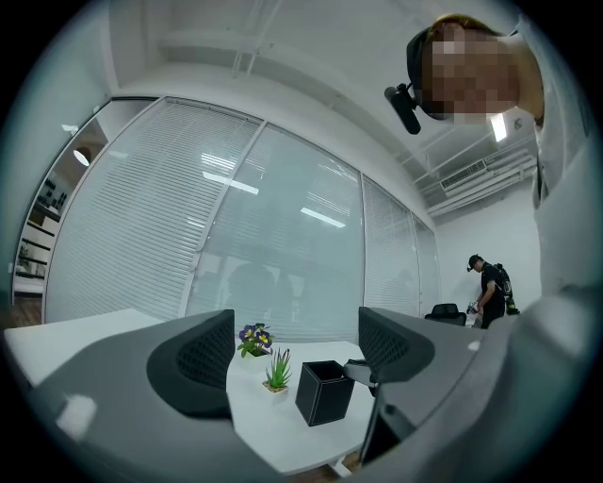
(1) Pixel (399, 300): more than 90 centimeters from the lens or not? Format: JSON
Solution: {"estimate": true}
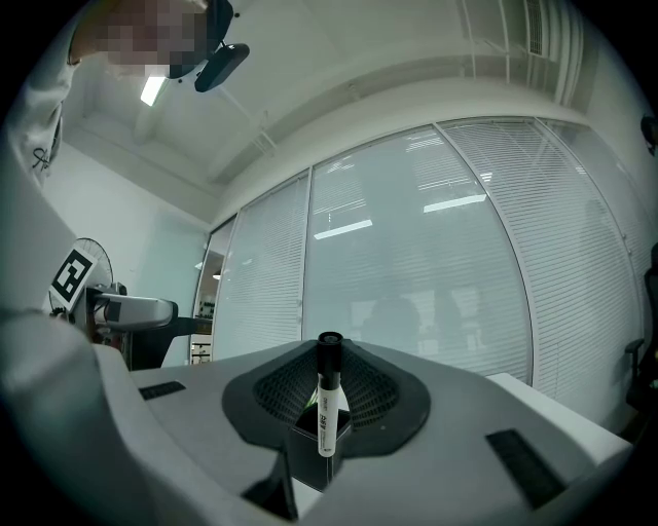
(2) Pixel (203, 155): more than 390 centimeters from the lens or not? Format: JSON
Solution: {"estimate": false}
